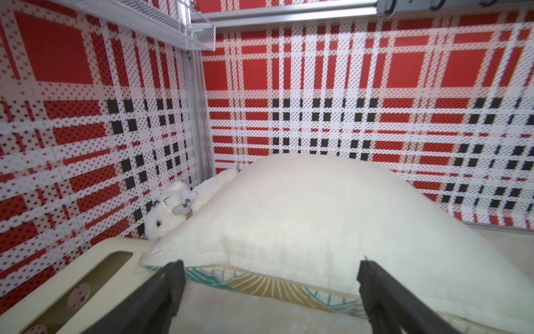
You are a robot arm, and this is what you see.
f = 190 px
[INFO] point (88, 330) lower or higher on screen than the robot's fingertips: lower
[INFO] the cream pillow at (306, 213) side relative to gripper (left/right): right
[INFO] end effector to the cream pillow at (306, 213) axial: 11.6 centimeters
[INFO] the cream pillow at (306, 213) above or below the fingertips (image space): above
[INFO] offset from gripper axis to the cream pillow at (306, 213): right by 4.5 centimeters, then down by 6.4 centimeters
